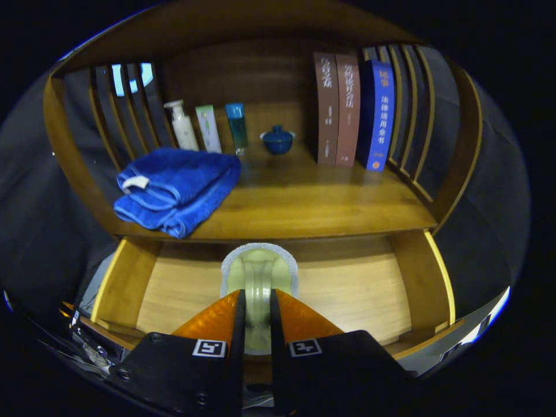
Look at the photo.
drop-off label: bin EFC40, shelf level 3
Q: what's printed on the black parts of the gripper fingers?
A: Each one has a black-and-white square marker on it.
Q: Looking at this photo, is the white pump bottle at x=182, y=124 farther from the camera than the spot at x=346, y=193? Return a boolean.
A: True
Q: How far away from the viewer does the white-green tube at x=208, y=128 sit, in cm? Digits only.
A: 36.5
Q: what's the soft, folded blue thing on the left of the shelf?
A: It looks like a folded blue towel.
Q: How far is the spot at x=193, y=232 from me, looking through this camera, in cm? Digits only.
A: 23.4
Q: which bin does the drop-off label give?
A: The label gives bin EFC40.
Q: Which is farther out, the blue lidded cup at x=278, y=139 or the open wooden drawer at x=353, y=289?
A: blue lidded cup
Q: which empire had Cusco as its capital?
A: Cusco was the capital of the Inca Empire.
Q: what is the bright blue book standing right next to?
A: the brown-red books
